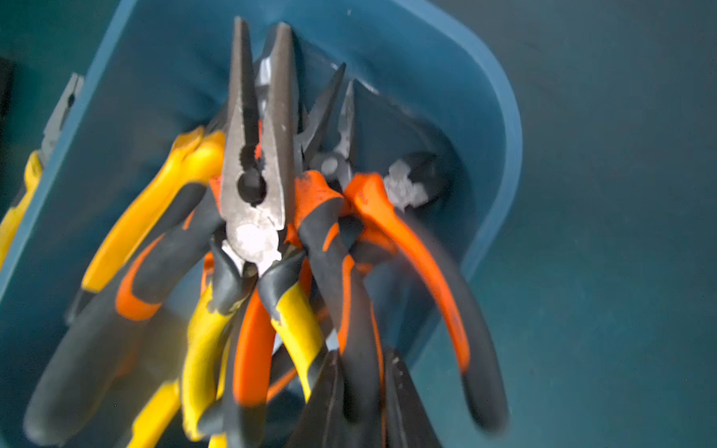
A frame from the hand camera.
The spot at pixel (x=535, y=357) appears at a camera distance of 17 cm.
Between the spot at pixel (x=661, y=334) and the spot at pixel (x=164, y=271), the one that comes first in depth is the spot at pixel (x=164, y=271).
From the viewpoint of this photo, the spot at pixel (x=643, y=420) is 17 cm away.
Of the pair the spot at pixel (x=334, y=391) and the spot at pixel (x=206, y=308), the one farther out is the spot at pixel (x=206, y=308).
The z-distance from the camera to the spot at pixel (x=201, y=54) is 12 cm.
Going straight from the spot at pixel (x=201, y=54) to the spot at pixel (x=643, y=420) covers 31 cm.
